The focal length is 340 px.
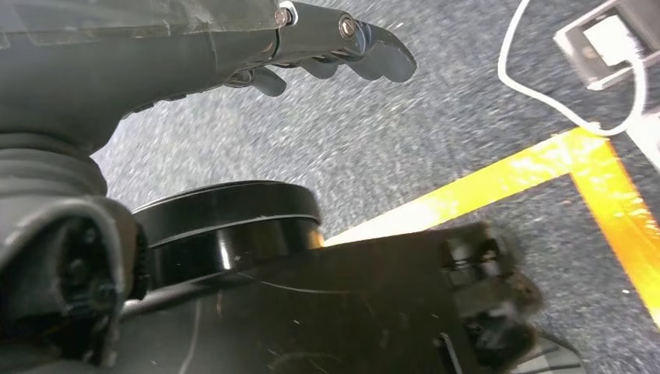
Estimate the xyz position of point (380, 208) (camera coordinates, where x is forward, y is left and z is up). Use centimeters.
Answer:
(69.6, -10.3, -4.0)

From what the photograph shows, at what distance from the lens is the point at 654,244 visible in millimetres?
455

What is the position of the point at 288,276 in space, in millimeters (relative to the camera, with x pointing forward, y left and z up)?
(136, 17, -35)

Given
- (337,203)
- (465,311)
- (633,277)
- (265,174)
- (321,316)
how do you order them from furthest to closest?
(265,174), (337,203), (633,277), (465,311), (321,316)

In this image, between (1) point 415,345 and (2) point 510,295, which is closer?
(1) point 415,345

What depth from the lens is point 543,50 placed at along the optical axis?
54.2 centimetres

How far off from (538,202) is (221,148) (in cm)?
85.1

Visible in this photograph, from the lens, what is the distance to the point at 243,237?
140 millimetres

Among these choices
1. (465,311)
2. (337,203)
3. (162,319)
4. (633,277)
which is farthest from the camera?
(337,203)

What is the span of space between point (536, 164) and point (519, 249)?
0.461 feet

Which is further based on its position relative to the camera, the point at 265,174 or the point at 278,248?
the point at 265,174

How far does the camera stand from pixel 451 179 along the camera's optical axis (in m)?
0.612

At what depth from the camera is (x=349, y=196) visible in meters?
0.744

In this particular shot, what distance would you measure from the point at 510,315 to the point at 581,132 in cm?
44.8

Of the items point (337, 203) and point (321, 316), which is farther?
point (337, 203)

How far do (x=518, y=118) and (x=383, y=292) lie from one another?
0.521m

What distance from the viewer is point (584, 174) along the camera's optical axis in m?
0.501

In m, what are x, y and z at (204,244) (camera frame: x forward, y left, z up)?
(0.134, 0.050, -0.022)

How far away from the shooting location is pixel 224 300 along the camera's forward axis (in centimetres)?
12.3

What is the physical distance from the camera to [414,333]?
154 millimetres

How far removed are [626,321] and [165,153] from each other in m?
1.322

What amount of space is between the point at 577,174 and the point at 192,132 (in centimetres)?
106.6

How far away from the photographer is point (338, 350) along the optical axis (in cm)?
13.3
